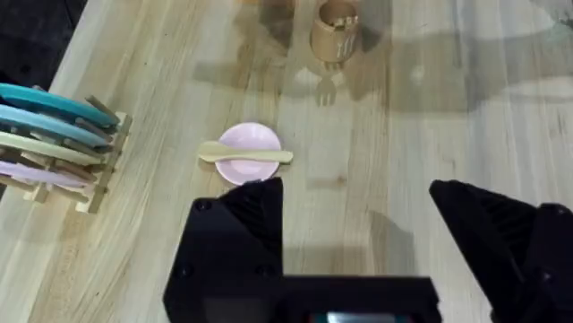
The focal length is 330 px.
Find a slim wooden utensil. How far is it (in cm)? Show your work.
Position in the image: (216, 152)
Edge pixels: (199, 151), (292, 152)
Span in the image = √((292 - 199)² + (152 - 151)²) = 93 px
Actual span ≈ 10.8 cm
Depth = focal length · actual span / span in the image = 330 · 10.8 / 93 = 38.3 cm
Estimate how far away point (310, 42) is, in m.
0.44
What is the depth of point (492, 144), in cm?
38.4
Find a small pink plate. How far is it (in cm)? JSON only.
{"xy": [252, 135], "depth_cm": 39.4}
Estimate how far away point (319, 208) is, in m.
0.37
